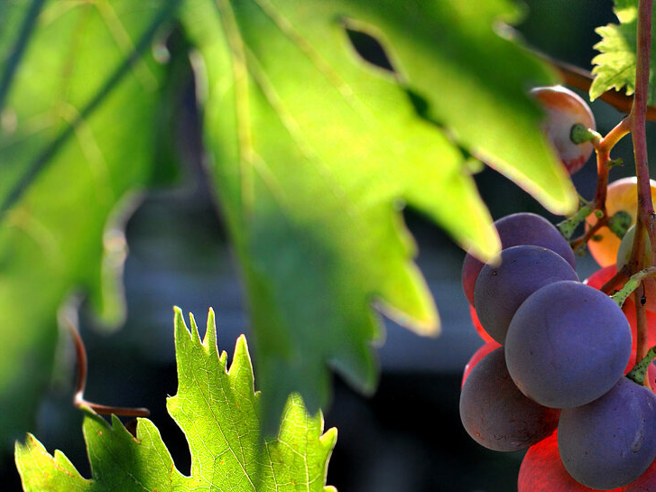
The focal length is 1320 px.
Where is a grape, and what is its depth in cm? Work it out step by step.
Pixel: (567, 345)
Edge pixels: (521, 390), (611, 301)
Apparent span = sqrt((611 - 521)^2 + (390 - 301)^2) = 127 px
Physical span ≈ 1.9 cm
Depth = focal length * physical span / apparent span = 1320 * 1.9 / 127 = 19.7 cm
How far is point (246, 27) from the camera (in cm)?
17.7
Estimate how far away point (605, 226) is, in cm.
24.4
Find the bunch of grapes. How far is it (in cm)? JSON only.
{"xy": [623, 400], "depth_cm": 20.9}
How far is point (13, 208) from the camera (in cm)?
16.8
